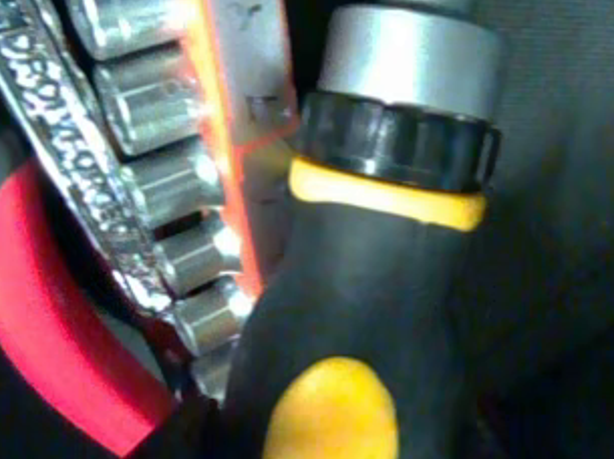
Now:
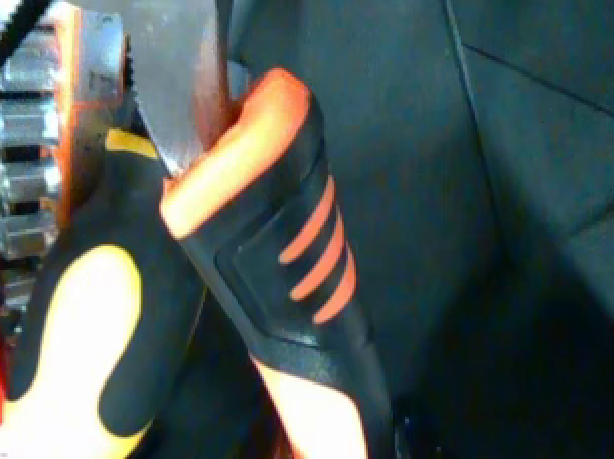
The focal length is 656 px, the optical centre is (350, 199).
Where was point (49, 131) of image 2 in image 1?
[207, 188]
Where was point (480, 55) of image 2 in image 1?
out of view
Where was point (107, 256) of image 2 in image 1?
[338, 376]
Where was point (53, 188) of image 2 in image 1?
[230, 256]
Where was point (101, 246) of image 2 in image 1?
[327, 362]
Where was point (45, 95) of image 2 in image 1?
[190, 142]
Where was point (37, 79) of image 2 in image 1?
[173, 128]
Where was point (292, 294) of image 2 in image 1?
moved
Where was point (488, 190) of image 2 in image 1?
out of view
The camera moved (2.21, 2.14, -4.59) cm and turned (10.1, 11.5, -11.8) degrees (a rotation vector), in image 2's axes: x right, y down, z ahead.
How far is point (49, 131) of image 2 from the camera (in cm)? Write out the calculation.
Match in image 1: (207, 188)
Lens distortion: small
Corrected for the turn = (207, 188) rotated by (-10.1, -11.5, 11.8) degrees = (53, 261)
Disparity in y = 261 - 131 = 130 px
Pixels from centre = 261 - 199 = 62 px
Depth = (focal length × move down - pixels from centre × move ahead) / disparity = (656 × 2.14 - 62 × (-4.59)) / 130 = (1403.84 - (-284.58)) / 130 = 1688.42 / 130 = 13.0 cm
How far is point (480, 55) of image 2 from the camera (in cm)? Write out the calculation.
Match in image 1: out of view, so can't triangulate
Depth by eye ≈ 15.2 cm
